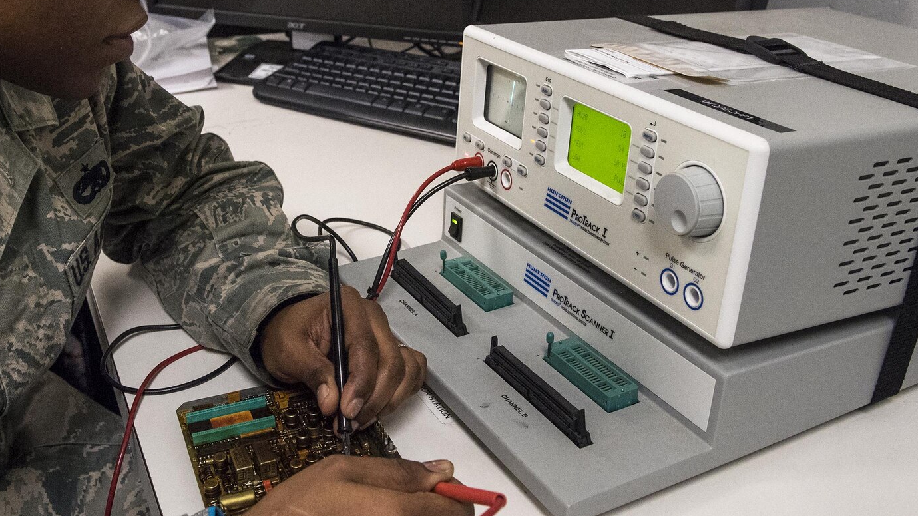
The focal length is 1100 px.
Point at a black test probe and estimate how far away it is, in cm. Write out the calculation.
Location: (337, 346)
Edge pixels: (331, 237), (345, 453)
Apparent span = √((345 − 331)² + (453 − 237)²) = 216 px
Physical span ≈ 14.3 cm
Depth = focal length × physical span ÷ apparent span = 1100 × 14.3 ÷ 216 = 72.8 cm
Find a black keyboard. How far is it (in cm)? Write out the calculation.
Location: (370, 88)
Edge pixels: (255, 85), (458, 101)
Apparent span = √((458 − 255)² + (101 − 85)²) = 204 px
Physical span ≈ 22.9 cm
Depth = focal length × physical span ÷ apparent span = 1100 × 22.9 ÷ 204 = 123.5 cm
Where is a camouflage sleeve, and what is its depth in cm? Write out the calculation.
Location: (198, 220)
Edge pixels: (116, 68), (265, 377)
Apparent span = √((265 − 116)² + (377 − 68)²) = 343 px
Physical span ≈ 28.8 cm
Depth = focal length × physical span ÷ apparent span = 1100 × 28.8 ÷ 343 = 92.4 cm
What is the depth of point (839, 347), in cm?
67.0
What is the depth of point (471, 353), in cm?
74.1
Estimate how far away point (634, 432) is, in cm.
66.6
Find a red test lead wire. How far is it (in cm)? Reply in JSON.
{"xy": [132, 426], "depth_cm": 73.0}
